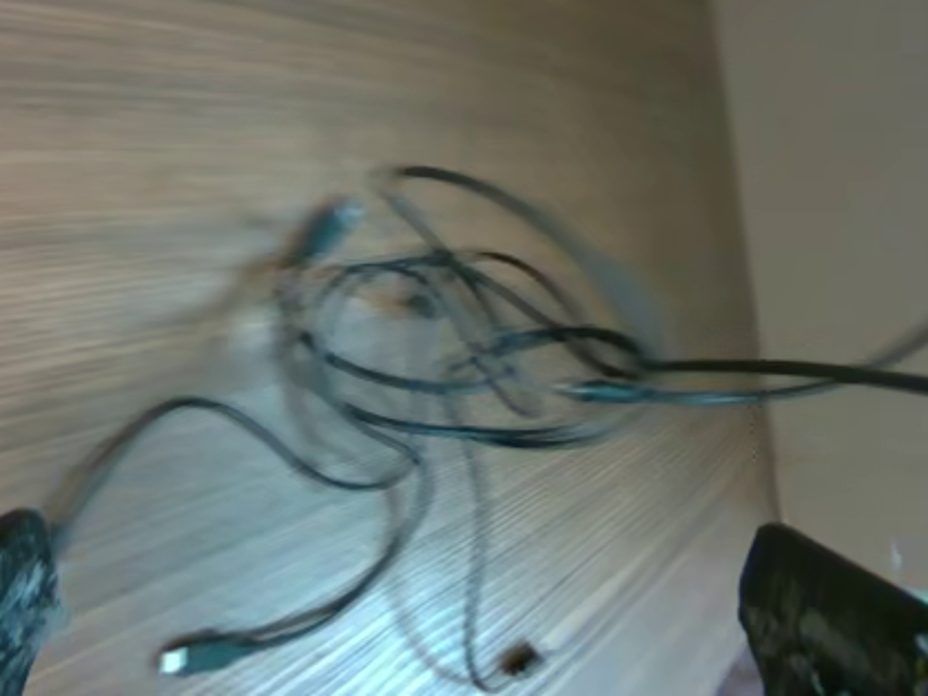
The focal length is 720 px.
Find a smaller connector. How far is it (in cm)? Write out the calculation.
Location: (200, 652)
Opposite edges: (160, 661), (252, 643)
Size in pixels = sqrt((252 - 160)^2 + (661 - 643)^2) = 94 px
Actual size ≈ 3.9 cm
Depth = focal length * actual size / size in pixels = 720 * 3.9 / 94 = 29.9 cm
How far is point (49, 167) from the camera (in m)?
0.26
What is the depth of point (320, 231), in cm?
34.8
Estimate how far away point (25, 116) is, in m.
0.26
